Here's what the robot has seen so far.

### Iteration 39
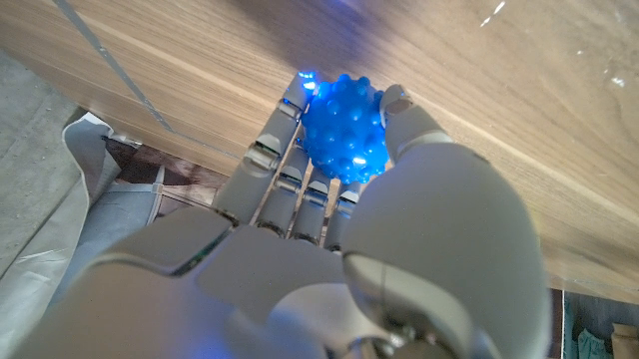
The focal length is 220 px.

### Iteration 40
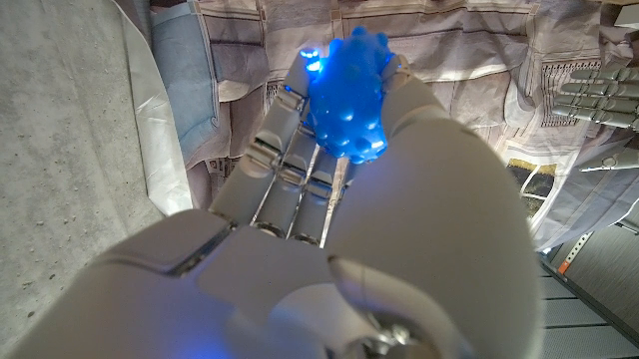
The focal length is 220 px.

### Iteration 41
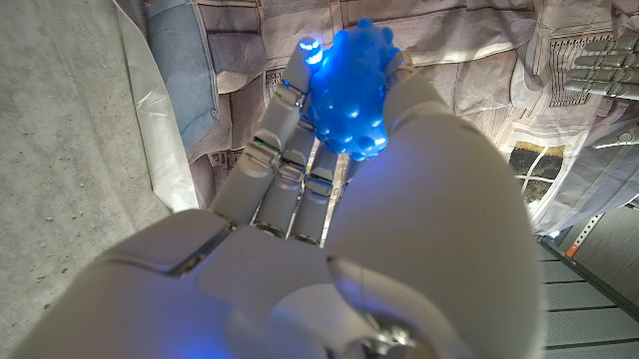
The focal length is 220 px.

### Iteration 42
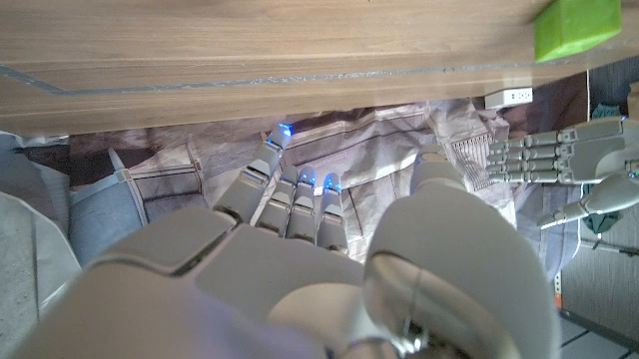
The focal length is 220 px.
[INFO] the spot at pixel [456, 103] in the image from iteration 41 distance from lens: 700 mm
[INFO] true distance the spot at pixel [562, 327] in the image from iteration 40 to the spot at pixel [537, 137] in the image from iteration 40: 1615 mm
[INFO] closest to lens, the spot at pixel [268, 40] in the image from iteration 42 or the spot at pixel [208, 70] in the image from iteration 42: The spot at pixel [268, 40] in the image from iteration 42
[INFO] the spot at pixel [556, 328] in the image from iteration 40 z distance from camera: 1525 mm
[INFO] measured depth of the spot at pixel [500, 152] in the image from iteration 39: 209 mm
